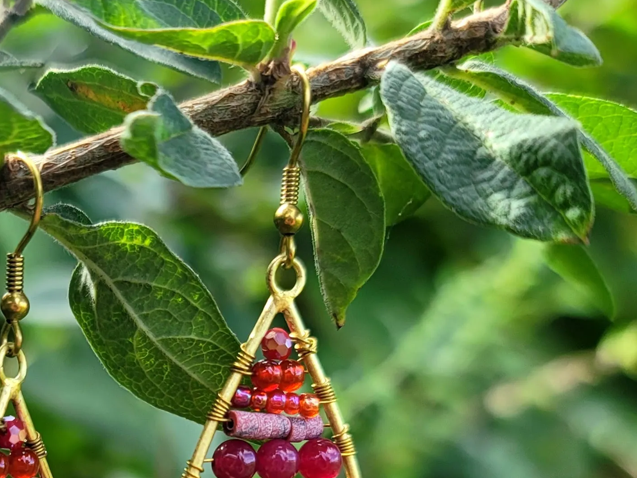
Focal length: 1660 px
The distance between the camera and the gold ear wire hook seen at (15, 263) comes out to 17.1 centimeters.
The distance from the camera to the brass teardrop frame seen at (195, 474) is 16.6 centimeters.
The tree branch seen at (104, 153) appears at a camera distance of 14.8 centimeters.
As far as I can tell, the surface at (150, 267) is 15.3 centimeters from the camera.
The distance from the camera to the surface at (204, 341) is 15.6 centimeters.
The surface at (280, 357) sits 17.4 centimeters from the camera.
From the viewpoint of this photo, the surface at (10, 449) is 16.8 centimeters away.
